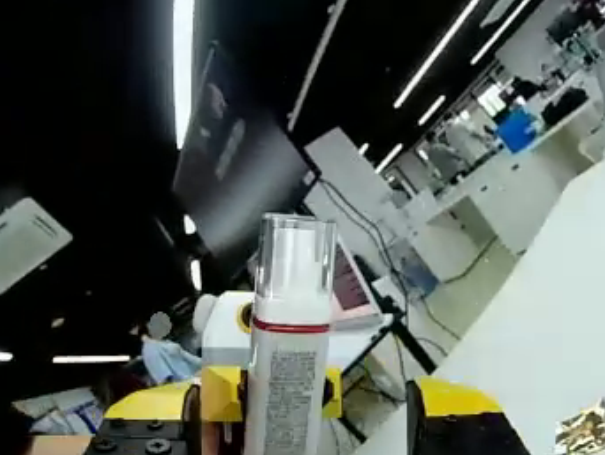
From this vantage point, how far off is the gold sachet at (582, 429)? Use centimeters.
25.5 centimeters
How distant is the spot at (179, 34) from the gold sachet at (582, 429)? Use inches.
90.4 inches
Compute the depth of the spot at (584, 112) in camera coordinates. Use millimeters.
1874 millimeters
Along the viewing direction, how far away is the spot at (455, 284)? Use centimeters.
369.4 centimeters
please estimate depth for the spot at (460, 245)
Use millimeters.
3774 millimeters
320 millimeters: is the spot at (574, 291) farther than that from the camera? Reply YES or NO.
YES
